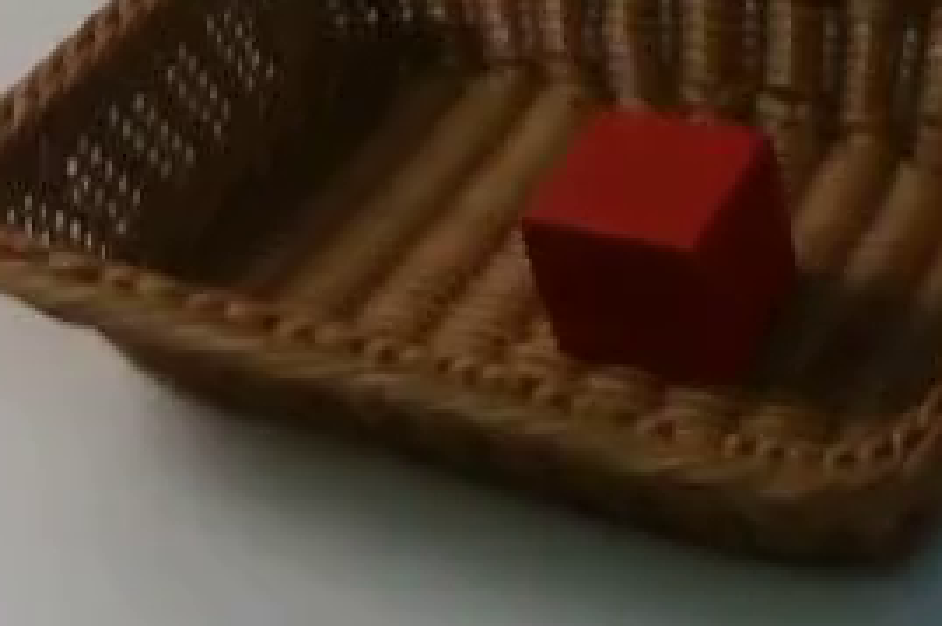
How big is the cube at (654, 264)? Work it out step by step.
Actual size ≈ 6.8 cm
Edge pixels: (633, 369), (684, 116)
Apparent size = √((684 - 633)² + (369 - 116)²) = 258 px
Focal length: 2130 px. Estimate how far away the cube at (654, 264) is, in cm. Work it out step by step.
Distance from the camera = focal length × actual size / apparent size = 2130 × 6.8 / 258 = 56.1 cm
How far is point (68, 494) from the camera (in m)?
0.568
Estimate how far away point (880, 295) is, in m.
0.577
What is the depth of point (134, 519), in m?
0.560
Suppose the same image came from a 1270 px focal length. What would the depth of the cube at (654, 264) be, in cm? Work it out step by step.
Distance from the camera = focal length × actual size / apparent size = 1270 × 6.8 / 258 = 33.5 cm
